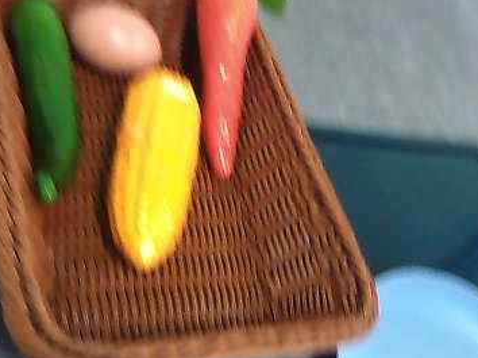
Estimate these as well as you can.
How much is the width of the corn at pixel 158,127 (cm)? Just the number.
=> 4.5
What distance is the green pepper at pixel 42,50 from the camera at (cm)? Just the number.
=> 35.8
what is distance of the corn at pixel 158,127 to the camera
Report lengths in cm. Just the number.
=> 34.8
